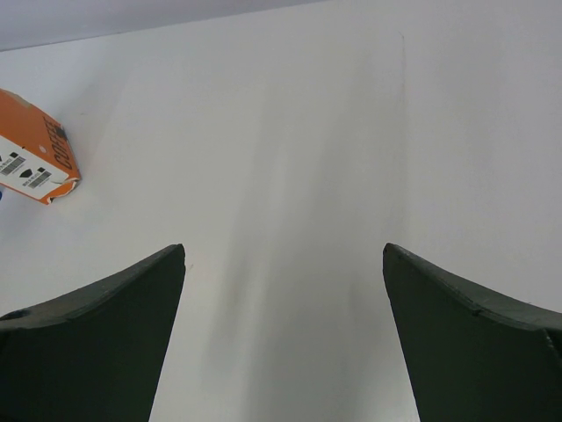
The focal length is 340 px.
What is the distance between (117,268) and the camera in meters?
0.342

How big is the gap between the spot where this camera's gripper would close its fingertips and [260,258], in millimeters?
162

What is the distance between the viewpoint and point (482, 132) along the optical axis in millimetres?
311

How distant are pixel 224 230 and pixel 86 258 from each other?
15.6 centimetres

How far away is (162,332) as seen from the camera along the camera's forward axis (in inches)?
4.83

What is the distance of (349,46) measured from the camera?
0.407 metres

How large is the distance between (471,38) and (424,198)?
20.6 cm

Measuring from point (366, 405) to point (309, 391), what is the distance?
4.1 centimetres

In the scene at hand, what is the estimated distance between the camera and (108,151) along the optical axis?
42.8cm

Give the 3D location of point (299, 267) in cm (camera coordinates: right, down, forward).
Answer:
(1.3, 4.6, 29.5)

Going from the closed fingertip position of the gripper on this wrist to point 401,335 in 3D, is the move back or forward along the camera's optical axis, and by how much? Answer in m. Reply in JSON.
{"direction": "back", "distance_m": 0.024}

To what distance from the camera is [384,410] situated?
23.3 cm

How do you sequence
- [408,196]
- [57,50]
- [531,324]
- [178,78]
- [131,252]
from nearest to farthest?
1. [531,324]
2. [408,196]
3. [131,252]
4. [178,78]
5. [57,50]

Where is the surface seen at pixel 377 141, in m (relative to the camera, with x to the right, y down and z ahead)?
(0.090, -0.071, 0.335)

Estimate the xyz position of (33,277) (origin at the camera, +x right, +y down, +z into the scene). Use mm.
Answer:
(-269, 68, 364)

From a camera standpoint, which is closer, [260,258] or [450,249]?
[450,249]

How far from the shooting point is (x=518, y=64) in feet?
1.101

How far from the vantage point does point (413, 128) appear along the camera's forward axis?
1.086 feet

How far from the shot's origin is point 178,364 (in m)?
0.282

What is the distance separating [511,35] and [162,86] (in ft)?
1.369

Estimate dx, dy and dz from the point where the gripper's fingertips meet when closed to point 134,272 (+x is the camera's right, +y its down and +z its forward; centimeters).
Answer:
(-4.6, 0.2, -4.2)

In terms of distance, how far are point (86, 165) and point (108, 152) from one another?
3.2 cm

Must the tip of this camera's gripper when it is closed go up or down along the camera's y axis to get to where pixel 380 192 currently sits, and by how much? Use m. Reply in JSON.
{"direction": "up", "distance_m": 0.036}

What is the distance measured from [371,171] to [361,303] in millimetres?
123

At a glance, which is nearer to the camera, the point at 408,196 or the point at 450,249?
the point at 450,249

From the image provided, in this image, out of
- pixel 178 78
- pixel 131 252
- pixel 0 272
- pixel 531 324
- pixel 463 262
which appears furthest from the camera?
pixel 178 78
